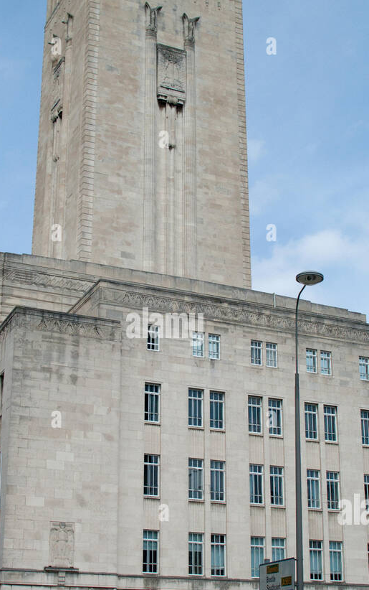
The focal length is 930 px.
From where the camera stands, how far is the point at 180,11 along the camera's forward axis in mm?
66695

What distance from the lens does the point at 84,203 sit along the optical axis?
59.0 meters

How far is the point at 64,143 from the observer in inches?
2578

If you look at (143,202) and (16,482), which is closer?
(16,482)

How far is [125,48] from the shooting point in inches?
2508

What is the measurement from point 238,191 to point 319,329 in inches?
581

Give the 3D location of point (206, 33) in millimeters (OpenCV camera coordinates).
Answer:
(1564, -18529, 67396)

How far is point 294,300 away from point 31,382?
19.5 meters

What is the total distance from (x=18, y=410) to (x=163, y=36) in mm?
32504

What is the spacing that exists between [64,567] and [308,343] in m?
19.6

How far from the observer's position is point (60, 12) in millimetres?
70406

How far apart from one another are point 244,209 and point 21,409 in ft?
87.2

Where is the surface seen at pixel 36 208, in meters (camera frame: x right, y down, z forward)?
(-11.12, -6.45, 69.78)

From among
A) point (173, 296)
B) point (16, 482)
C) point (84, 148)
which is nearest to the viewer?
point (16, 482)

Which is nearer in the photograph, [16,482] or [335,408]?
[16,482]

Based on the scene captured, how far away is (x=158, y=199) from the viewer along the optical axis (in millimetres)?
61667

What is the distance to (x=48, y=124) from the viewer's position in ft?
229

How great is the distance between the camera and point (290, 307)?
56.3 meters

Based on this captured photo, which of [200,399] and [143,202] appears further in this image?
[143,202]

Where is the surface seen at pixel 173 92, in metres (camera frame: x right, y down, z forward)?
(-0.75, -13.80, 64.44)

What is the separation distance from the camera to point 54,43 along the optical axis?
70.9 m

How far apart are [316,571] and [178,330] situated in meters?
14.8

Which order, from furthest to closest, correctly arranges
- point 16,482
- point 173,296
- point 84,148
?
point 84,148 > point 173,296 > point 16,482
